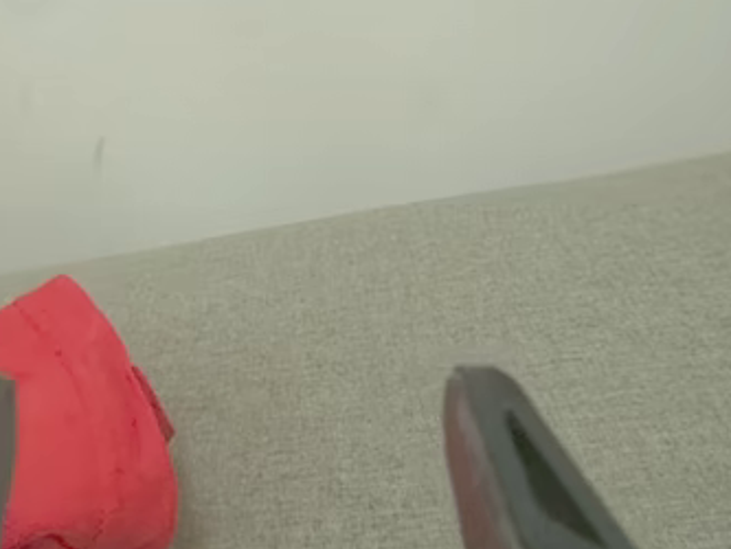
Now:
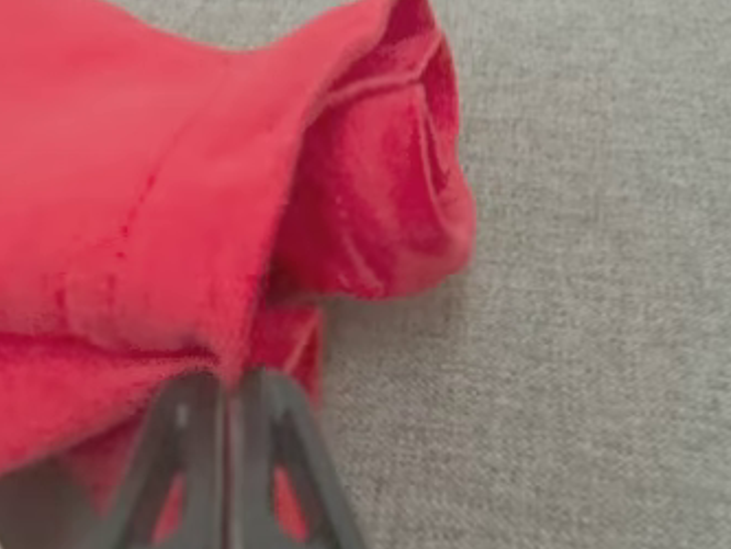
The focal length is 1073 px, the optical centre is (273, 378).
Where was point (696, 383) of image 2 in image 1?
[256, 461]
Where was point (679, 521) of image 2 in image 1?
[239, 520]
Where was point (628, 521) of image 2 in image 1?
[215, 525]
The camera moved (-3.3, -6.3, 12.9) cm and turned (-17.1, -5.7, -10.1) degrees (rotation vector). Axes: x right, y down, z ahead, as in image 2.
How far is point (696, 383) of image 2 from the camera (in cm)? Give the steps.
In image 1: (256, 461)
Lens distortion: small
Without the rotation = (256, 461) rotated by (17.1, 5.7, 10.1) degrees = (378, 143)
Parallax in x = 378 - 696 = -318 px
Pixels from centre = 378 - 273 = 105 px
Depth = (focal length * move right - pixels from centre * move ahead) / parallax = (1073 * (-3.3) - 105 * 12.9) / (-318) = (-3540.9 - 1354.5) / (-318) = -4895.4 / (-318) = 15.4 cm
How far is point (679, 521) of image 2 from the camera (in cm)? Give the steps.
In image 1: (239, 520)
Lens distortion: small
Without the rotation = (239, 520) rotated by (17.1, 5.7, 10.1) degrees = (350, 200)
Parallax in x = 350 - 679 = -329 px
Pixels from centre = 350 - 273 = 77 px
Depth = (focal length * move right - pixels from centre * move ahead) / parallax = (1073 * (-3.3) - 77 * 12.9) / (-329) = (-3540.9 - 993.3) / (-329) = -4534.2 / (-329) = 13.8 cm
